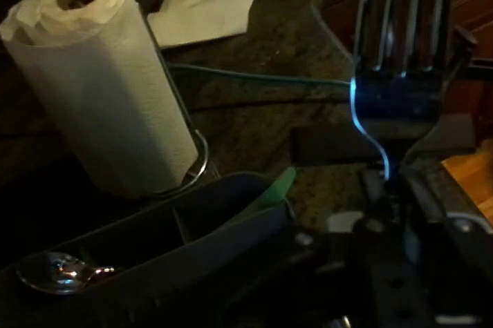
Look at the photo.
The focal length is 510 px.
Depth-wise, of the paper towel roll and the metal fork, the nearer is the metal fork.
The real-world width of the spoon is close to 0.037 m.
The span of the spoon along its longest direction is 0.075 m.
